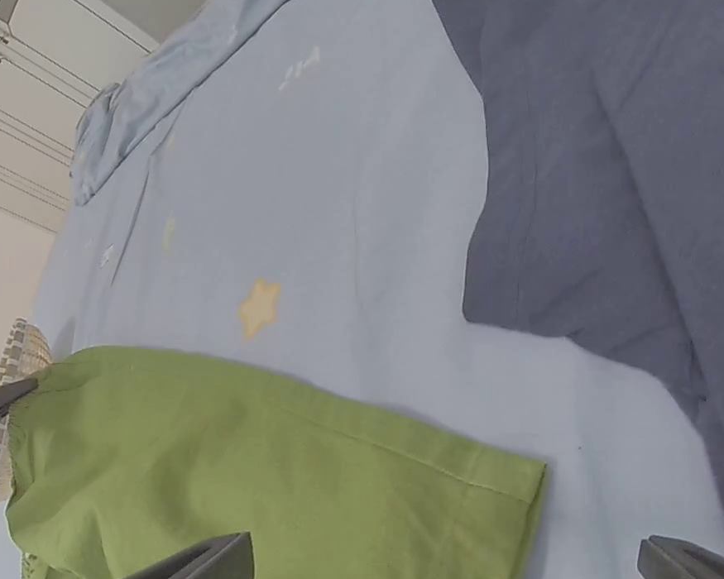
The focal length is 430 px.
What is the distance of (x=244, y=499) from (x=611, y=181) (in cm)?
18.8

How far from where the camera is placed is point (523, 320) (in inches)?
5.25

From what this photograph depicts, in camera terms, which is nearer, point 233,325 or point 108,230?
point 233,325

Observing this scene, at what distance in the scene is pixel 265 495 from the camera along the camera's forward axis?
0.535 ft

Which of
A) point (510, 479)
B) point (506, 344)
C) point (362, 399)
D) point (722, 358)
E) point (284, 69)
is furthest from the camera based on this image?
point (284, 69)

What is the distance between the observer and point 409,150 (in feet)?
0.714

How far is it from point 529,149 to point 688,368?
10.7cm

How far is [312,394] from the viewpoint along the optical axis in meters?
0.183

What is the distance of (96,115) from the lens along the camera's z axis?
1.056 meters

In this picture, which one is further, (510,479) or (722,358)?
(510,479)

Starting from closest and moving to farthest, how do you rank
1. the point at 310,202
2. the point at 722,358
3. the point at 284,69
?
the point at 722,358, the point at 310,202, the point at 284,69

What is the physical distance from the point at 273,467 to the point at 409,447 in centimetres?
6.6

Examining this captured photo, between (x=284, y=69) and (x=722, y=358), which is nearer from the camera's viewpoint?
(x=722, y=358)

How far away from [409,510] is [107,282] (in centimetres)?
52.4

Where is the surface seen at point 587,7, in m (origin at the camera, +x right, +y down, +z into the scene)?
(0.100, -0.138, 0.168)

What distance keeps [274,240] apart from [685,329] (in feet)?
0.749

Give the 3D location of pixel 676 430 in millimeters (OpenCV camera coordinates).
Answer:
(83, 37, 91)

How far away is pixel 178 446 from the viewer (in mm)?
213

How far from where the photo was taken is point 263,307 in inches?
9.75

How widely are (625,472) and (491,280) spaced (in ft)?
0.253

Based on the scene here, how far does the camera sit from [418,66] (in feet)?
0.819

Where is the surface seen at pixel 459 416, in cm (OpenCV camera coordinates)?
(3.2, 4.3, 13.8)

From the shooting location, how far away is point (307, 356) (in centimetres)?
20.4
